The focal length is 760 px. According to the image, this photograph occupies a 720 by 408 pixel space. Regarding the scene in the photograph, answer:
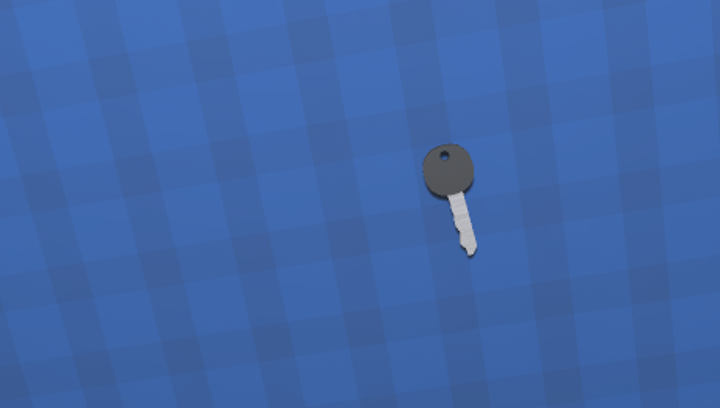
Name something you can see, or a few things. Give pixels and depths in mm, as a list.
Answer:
- key (452, 185): 306 mm

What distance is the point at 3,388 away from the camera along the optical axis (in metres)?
0.337

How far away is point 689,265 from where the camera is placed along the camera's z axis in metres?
0.312

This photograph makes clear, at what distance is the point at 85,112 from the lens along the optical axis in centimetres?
31.1

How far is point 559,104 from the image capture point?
302 millimetres

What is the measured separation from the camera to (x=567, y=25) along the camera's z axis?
0.296 metres

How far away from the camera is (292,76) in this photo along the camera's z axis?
30.5cm

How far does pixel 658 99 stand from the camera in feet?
0.984

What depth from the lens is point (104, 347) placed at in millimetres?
331
